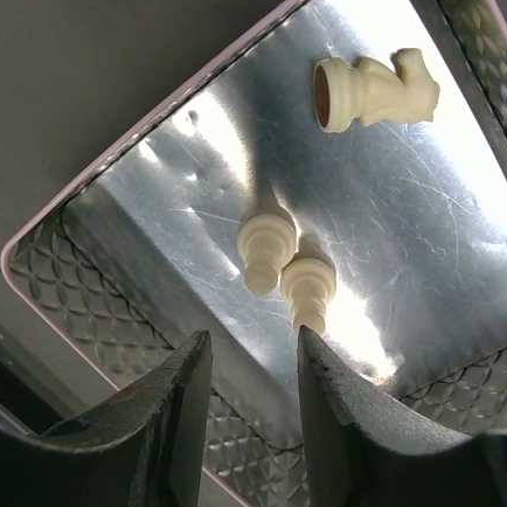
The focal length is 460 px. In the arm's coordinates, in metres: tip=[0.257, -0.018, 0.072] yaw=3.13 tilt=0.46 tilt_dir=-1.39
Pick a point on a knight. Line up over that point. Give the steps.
Knight: pixel (374, 94)
Spot straight below the gripper: (268, 268)
Error right in the picture ≈ 0.036 m
Error up in the picture ≈ 0.072 m
Picture right, in the arm's axes = (cos(yaw), sin(yaw)) = (cos(3.13), sin(3.13)) = (-1.000, 0.012)
Picture up, in the arm's axes = (-sin(yaw), cos(yaw)) = (-0.012, -1.000)
Move = error right × picture right + error up × picture up = 0.036 × (-1.000, 0.012) + 0.072 × (-0.012, -1.000) = (-0.037, -0.072) m
Goal = tip + move = (0.257, -0.018) + (-0.037, -0.072) = (0.220, -0.090) m
Distance to move = √((-0.037)² + (-0.072)²) = 0.081 m
Lined up to begin with (within 0.02 m)? 0.081 ≥ 0.02, so no
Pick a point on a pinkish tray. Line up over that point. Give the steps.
Pinkish tray: pixel (500, 180)
Spot straight below the gripper: (268, 268)
Error right in the picture ≈ 0.091 m
Error up in the picture ≈ 0.042 m
Picture right, in the arm's axes = (cos(yaw), sin(yaw)) = (cos(3.13), sin(3.13)) = (-1.000, 0.012)
Picture up, in the arm's axes = (-sin(yaw), cos(yaw)) = (-0.012, -1.000)
Move = error right × picture right + error up × picture up = 0.091 × (-1.000, 0.012) + 0.042 × (-0.012, -1.000) = (-0.092, -0.041) m
Goal = tip + move = (0.257, -0.018) + (-0.092, -0.041) = (0.165, -0.059) m
Distance to move = √((-0.092)² + (-0.041)²) = 0.101 m
Lined up to begin with (within 0.02 m)? 0.101 ≥ 0.02, so no
